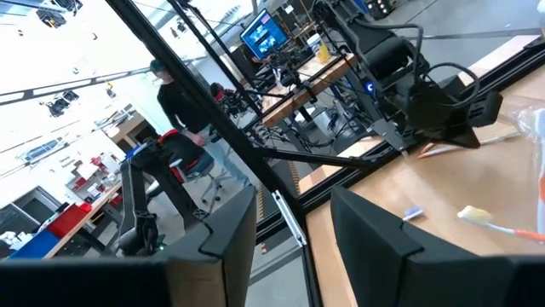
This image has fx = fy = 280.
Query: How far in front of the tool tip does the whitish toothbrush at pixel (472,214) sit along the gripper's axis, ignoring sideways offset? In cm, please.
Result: 14.3 cm
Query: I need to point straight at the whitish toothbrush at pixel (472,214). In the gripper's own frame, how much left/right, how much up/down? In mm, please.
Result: right: 194 mm, then down: 103 mm
